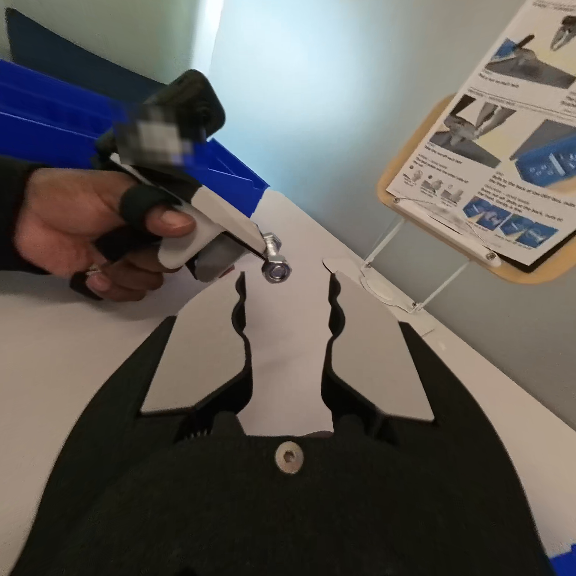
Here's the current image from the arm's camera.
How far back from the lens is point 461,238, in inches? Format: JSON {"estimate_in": 15.8}
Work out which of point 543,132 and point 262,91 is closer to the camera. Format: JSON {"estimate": "point 543,132"}
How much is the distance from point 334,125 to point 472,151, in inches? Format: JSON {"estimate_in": 14.8}
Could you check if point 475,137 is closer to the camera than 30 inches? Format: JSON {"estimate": true}
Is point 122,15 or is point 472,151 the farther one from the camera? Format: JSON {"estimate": "point 122,15"}
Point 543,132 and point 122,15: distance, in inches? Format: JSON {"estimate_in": 51.6}
